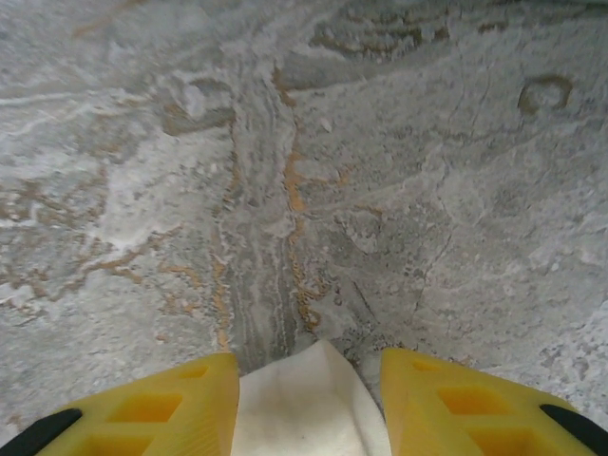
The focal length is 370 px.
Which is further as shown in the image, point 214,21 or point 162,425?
point 214,21

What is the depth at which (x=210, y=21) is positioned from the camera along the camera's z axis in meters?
0.121

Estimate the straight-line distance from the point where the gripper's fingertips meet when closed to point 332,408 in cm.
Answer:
2.1

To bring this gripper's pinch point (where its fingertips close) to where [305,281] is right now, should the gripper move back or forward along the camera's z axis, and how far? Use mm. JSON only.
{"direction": "forward", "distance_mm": 18}

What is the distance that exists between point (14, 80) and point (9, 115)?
0.043 ft

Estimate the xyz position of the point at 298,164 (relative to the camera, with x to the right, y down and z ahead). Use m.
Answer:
(-0.002, -0.019, 0.114)

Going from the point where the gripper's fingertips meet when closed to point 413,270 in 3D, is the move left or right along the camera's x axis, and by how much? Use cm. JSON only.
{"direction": "right", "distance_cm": 3.0}

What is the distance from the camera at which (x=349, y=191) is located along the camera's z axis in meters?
0.111

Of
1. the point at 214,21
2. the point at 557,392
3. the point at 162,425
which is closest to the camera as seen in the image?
the point at 162,425

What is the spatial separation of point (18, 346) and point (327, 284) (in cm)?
11.1

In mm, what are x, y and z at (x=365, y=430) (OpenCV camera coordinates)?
(17, 58, 106)

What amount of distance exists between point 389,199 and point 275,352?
5.7 cm

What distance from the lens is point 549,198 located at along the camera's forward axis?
10.1 cm

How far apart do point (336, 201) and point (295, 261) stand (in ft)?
0.072

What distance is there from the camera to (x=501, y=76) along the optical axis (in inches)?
4.12

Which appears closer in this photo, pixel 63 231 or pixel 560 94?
pixel 560 94

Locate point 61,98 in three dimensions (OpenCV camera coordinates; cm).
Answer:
(-8.6, -4.6, 13.0)

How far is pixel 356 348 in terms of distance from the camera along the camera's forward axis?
10.8 cm

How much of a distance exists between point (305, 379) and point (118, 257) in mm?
73

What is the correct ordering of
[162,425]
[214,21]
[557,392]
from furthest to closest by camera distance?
[214,21] → [557,392] → [162,425]

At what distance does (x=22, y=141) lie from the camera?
0.132 metres

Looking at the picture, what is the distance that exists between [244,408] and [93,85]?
11.8 centimetres

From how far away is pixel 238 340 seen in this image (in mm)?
114

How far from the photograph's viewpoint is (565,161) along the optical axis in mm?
101

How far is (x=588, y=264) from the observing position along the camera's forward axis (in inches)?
3.88

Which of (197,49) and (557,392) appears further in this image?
(197,49)

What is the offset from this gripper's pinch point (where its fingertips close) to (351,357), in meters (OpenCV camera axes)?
(0.013, 0.002, 0.015)
